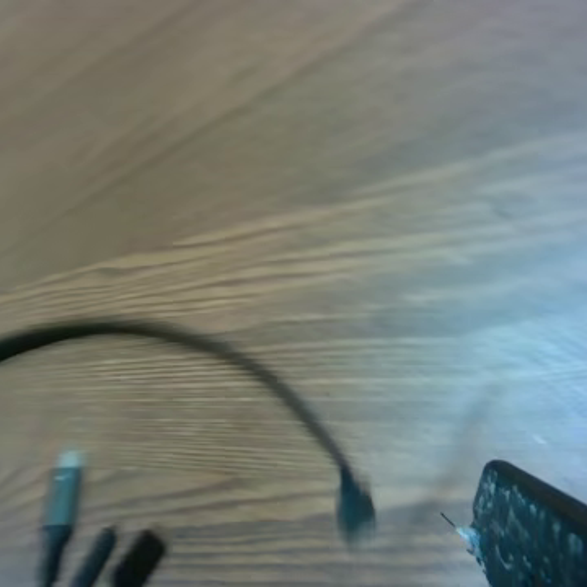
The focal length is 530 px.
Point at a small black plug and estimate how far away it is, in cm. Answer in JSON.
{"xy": [357, 519], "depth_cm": 27.2}
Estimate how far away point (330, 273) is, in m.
0.311
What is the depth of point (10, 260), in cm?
52.9
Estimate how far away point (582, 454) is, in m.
0.221
